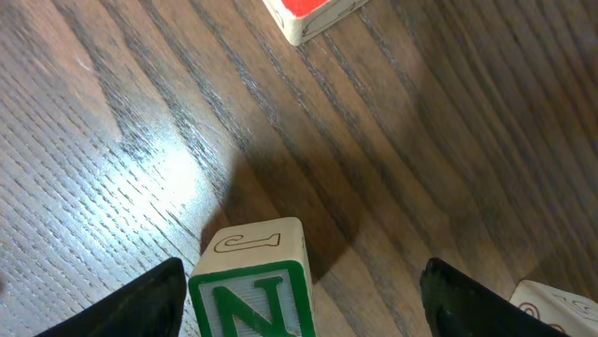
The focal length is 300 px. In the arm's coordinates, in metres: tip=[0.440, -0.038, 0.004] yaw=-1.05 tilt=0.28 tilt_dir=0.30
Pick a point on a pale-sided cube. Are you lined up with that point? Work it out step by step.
Pale-sided cube: at (249, 281)
Where the gripper would land: (298, 276)
Gap right in the picture ≈ -0.013 m
Gap up in the picture ≈ 0.010 m
Picture right, in the arm's axes = (cos(yaw), sin(yaw)) = (cos(-1.05), sin(-1.05)) = (0.498, -0.867)
Picture up, in the arm's axes = (-sin(yaw), cos(yaw)) = (0.867, 0.498)
Move = gap right × picture right + gap up × picture up = -0.013 × (0.498, -0.867) + 0.010 × (0.867, 0.498) = (0.002, 0.016) m
Goal = tip + move = (0.440, -0.038) + (0.002, 0.016) = (0.442, -0.022) m
Distance to move = √(0.002² + 0.016²) = 0.016 m
Lined up (within 0.02 m)? 0.016 < 0.02, so yes
